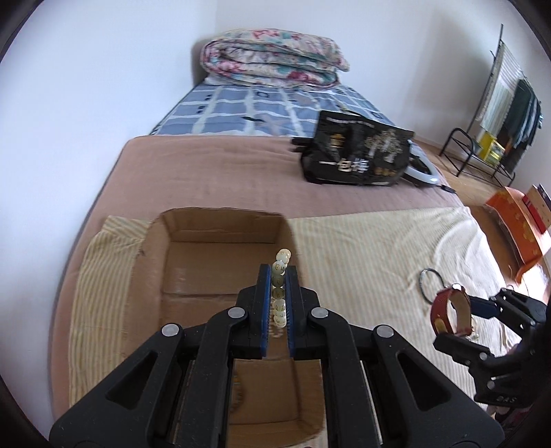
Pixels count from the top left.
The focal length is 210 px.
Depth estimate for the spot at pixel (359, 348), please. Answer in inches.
Estimated at 2.5 inches.
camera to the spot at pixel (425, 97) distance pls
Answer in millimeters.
Roughly 1342 millimeters from the viewpoint.
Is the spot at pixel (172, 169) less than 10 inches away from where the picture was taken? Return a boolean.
false
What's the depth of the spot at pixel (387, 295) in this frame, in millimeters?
About 269 millimeters from the camera.
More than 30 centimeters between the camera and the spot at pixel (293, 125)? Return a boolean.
true
